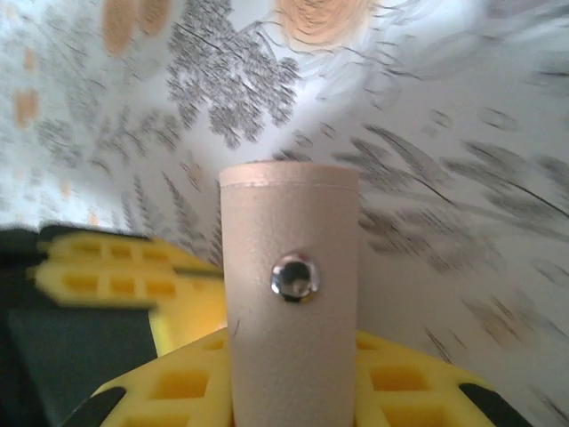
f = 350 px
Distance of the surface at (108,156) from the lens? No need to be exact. 22 centimetres.
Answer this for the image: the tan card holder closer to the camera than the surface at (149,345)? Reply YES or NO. YES.
